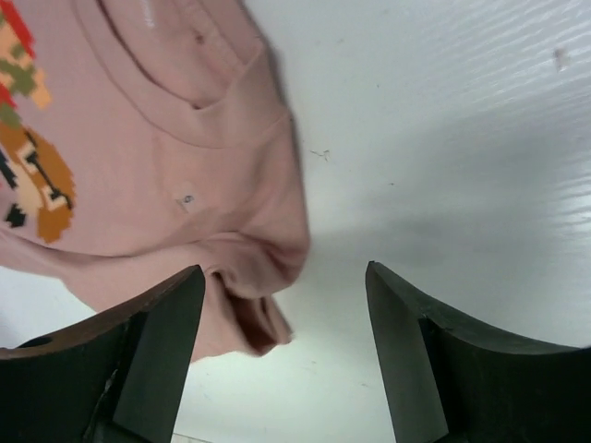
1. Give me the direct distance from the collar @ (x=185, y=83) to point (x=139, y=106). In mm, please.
38
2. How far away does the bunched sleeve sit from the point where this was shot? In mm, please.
202
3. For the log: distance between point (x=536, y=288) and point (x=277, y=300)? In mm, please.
142
